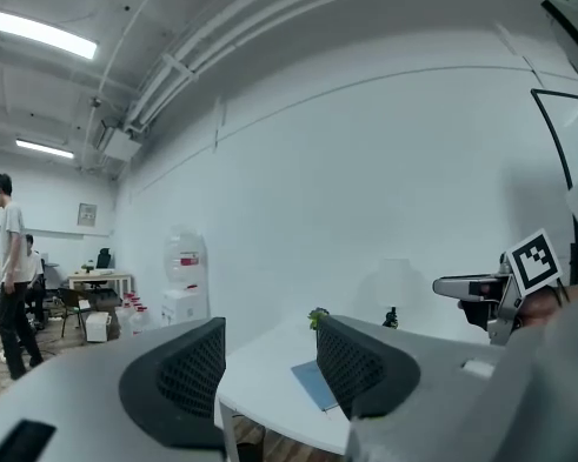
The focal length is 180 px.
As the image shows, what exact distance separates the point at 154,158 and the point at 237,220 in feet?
7.481

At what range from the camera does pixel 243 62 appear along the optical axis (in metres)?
1.433

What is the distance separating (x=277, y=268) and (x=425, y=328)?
82.9 centimetres

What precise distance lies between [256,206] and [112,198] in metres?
5.340

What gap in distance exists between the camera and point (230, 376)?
1.593 ft

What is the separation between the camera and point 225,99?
58.76 inches

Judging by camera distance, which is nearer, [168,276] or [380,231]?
[380,231]

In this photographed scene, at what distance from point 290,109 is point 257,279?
1.170 m

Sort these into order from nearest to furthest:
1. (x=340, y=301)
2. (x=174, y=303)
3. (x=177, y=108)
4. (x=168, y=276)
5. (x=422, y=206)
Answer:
(x=422, y=206) < (x=340, y=301) < (x=174, y=303) < (x=168, y=276) < (x=177, y=108)

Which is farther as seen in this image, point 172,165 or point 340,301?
point 172,165

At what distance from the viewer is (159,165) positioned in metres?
2.094

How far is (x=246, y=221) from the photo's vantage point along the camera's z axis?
119.0 centimetres

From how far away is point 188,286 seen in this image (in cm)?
125.0

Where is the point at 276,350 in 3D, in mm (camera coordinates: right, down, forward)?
(-47, 511, 676)

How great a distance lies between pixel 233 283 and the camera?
120.8 centimetres

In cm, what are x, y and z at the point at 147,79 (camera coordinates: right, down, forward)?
(-173.0, -192.2, 139.1)

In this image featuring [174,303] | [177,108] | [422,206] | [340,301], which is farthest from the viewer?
[177,108]

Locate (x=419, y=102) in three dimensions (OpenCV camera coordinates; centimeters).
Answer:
(70.5, -66.5, 70.8)

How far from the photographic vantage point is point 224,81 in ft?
5.053

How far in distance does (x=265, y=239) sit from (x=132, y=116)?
2.391 metres

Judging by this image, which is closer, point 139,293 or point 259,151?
point 259,151

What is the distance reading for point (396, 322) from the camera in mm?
648

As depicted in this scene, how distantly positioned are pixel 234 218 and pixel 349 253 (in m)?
0.814
